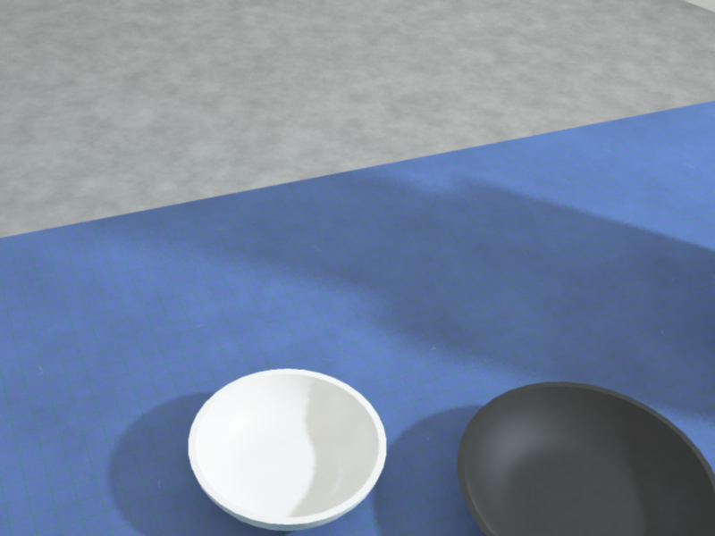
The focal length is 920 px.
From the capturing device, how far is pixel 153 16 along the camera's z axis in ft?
7.71

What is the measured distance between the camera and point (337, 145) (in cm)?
194.4

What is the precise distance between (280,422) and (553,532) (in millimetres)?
128

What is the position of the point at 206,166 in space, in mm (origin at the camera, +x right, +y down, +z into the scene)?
(-301, -203, 1848)

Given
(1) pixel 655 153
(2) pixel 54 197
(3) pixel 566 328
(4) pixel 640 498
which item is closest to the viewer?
(4) pixel 640 498

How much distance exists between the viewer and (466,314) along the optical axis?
49.3 centimetres

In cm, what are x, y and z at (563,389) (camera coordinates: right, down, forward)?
(9.4, 5.6, 42.4)

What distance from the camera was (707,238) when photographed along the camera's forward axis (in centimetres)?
56.2

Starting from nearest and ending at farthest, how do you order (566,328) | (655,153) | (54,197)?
(566,328), (655,153), (54,197)

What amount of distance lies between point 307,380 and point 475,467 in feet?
0.28

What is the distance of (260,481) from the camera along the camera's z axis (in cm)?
39.5

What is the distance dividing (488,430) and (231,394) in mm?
115

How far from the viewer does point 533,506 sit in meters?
0.40

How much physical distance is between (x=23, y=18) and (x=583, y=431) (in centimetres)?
219.9

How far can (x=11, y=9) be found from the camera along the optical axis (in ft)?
7.62

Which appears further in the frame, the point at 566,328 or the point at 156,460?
the point at 566,328

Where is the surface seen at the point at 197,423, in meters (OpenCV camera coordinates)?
(-0.068, 0.066, 0.393)

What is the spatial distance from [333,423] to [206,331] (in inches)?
3.62

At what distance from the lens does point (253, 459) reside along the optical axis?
1.325 feet

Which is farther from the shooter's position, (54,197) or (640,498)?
(54,197)

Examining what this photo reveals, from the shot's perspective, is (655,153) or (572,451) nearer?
(572,451)

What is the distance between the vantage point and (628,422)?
41.9 centimetres

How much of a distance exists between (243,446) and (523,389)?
0.422 feet
